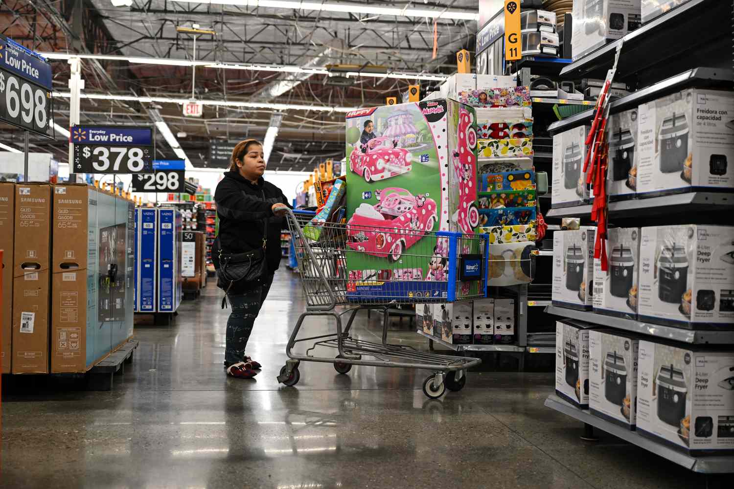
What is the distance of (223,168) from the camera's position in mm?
24062

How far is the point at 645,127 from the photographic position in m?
2.54

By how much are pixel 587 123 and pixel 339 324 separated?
1849mm

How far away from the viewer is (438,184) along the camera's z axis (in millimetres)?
3926

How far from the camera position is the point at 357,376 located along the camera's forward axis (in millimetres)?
4648

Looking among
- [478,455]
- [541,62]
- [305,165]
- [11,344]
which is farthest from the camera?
[305,165]

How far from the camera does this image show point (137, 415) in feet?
11.2

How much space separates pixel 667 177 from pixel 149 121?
73.9 ft

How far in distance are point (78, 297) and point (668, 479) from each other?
10.2 feet

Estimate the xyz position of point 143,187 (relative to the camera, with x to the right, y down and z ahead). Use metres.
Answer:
(-3.68, -0.94, 10.84)

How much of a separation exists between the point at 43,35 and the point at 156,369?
486 inches

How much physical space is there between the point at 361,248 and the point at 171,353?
2.33 metres

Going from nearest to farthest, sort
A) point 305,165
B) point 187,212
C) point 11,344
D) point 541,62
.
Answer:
point 11,344 → point 541,62 → point 187,212 → point 305,165

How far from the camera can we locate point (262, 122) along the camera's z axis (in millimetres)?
23078

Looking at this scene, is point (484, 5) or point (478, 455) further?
point (484, 5)

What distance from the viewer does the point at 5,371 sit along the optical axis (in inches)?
145

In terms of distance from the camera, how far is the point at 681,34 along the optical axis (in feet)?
9.48

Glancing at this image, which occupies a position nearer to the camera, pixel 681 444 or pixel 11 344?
pixel 681 444

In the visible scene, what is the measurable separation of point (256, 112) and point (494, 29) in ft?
54.3

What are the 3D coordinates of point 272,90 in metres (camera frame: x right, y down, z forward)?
(-2.46, -4.02, 17.19)

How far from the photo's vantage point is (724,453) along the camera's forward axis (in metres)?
2.29

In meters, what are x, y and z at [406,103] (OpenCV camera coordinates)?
(0.23, -0.84, 3.92)

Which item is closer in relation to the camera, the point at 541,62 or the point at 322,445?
the point at 322,445
